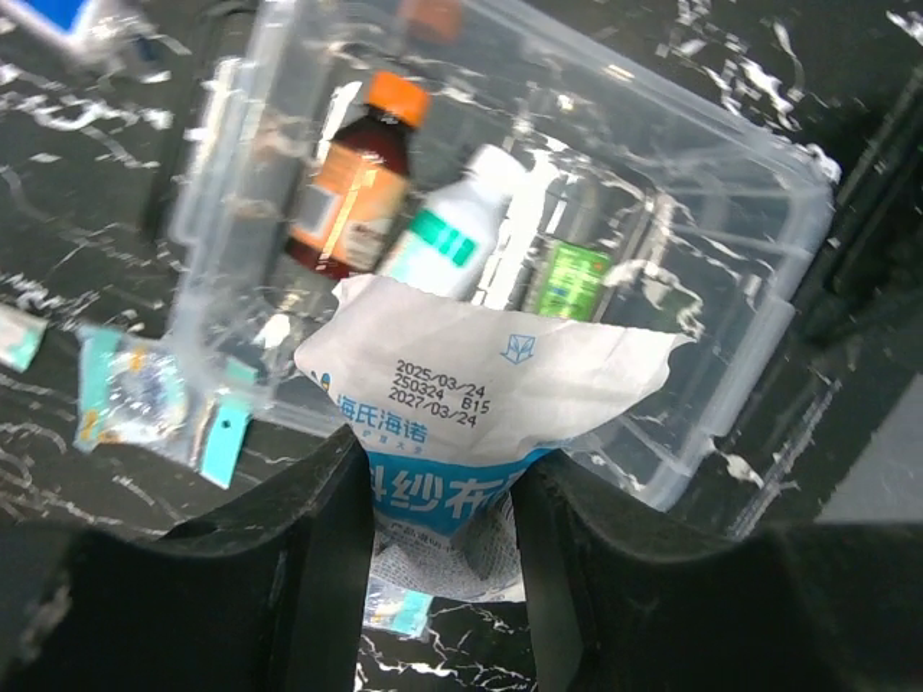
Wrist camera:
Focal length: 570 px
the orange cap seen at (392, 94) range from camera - 10 inches
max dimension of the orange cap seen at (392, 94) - 1 inch
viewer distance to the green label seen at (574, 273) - 12 inches
